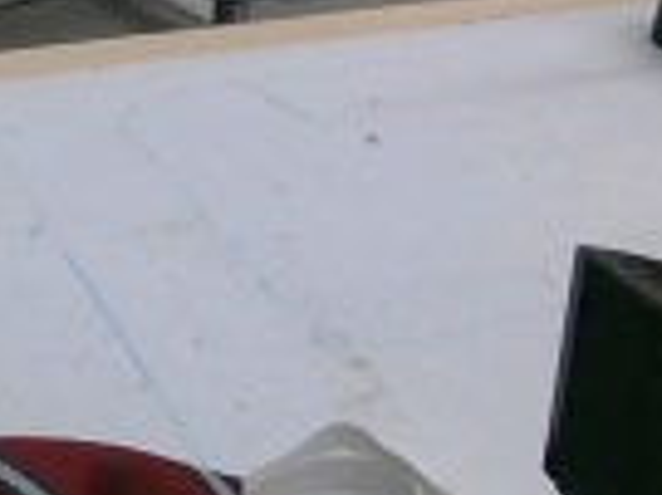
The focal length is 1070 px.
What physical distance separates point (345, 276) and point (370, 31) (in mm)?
256

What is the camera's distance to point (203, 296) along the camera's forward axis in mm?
333

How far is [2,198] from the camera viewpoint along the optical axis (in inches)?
14.21

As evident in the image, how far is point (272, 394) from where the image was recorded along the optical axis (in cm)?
30.1

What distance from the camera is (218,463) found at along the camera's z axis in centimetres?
27.4

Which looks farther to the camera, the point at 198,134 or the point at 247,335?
the point at 198,134

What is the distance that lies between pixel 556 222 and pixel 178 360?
0.529 feet

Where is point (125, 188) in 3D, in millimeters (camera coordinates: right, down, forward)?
(-75, -21, 380)

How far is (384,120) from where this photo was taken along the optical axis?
0.455 m

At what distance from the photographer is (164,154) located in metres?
0.405

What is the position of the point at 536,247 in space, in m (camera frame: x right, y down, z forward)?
(0.067, 0.000, 0.389)

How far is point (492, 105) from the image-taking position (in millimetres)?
482

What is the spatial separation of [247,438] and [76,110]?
194 millimetres

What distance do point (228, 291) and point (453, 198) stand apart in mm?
109

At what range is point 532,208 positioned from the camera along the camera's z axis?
411 millimetres

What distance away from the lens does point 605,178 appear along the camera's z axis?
43.9cm

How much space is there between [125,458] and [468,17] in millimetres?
447

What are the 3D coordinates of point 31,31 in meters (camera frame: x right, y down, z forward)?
(-0.585, -0.426, 2.028)

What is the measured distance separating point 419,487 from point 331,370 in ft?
0.197
